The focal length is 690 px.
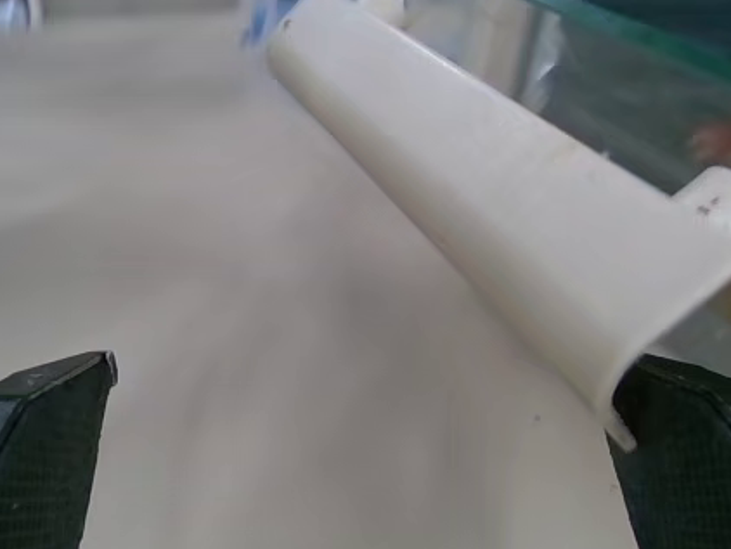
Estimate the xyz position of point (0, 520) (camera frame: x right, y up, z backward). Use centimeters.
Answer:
(-3.4, -2.3, -6.1)

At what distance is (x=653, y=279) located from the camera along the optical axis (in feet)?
0.274

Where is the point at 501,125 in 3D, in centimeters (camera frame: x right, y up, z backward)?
(2.1, 2.3, -10.9)

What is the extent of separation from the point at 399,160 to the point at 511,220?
28mm

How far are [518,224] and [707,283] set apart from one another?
1.01 inches

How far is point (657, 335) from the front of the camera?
8.2 centimetres

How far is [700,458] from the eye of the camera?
7.3cm

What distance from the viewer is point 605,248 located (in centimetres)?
8.8

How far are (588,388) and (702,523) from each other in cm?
2.0

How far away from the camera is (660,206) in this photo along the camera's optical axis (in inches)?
3.50

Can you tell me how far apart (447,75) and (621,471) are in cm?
7.2

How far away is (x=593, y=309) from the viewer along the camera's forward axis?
86 mm

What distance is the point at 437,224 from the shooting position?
0.111 meters

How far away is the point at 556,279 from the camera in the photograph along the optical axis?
9.0 cm

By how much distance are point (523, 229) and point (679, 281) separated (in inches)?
0.86

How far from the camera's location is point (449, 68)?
12.4 cm

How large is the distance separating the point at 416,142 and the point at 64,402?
0.225 ft

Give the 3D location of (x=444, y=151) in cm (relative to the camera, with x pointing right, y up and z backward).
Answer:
(1.2, 1.9, -11.1)
